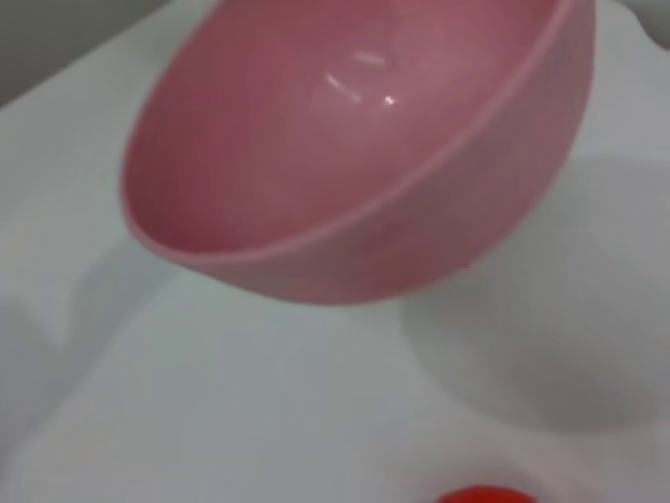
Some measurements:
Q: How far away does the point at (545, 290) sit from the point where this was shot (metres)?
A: The camera is 0.298 metres from the point at (545, 290).
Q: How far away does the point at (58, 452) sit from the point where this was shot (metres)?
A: The camera is 0.329 metres from the point at (58, 452).
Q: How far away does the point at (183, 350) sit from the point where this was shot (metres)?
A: The camera is 0.347 metres from the point at (183, 350).
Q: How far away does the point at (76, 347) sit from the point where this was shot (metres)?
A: The camera is 0.372 metres from the point at (76, 347).
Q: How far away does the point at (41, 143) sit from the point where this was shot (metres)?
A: The camera is 0.533 metres from the point at (41, 143).
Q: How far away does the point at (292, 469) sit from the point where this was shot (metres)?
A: The camera is 0.284 metres from the point at (292, 469).
